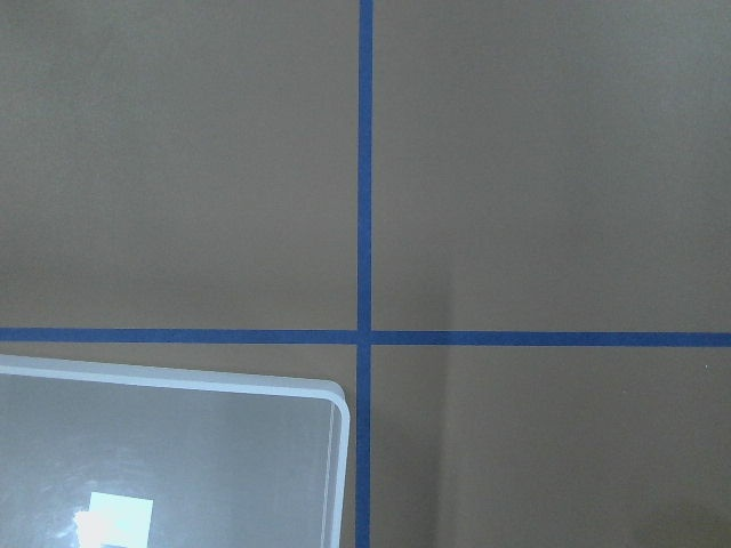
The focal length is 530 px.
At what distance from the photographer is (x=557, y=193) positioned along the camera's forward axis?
0.384 metres

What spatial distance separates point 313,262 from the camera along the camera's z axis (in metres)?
0.384

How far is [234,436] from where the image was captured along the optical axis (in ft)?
1.235

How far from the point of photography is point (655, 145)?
38.5 cm

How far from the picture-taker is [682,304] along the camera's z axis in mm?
378

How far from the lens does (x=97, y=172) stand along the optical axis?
391 millimetres

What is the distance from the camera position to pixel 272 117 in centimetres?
39.1

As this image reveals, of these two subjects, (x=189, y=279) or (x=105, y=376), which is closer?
(x=105, y=376)

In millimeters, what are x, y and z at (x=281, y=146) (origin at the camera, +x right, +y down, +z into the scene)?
(-62, -96, 389)

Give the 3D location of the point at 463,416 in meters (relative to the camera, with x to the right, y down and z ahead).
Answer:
(0.069, 0.098, 0.375)

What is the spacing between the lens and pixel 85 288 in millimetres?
386

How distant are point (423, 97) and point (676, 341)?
0.252m

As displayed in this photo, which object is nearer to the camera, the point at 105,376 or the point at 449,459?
the point at 105,376

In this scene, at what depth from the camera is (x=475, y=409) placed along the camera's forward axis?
376mm

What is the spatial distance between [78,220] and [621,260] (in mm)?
395

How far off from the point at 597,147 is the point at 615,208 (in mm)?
46

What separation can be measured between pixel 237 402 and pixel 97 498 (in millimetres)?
120

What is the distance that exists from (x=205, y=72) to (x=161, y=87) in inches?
1.34

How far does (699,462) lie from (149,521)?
38.9 centimetres

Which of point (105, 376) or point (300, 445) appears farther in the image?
point (300, 445)

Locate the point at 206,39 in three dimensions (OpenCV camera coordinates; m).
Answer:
(-0.119, -0.177, 0.395)
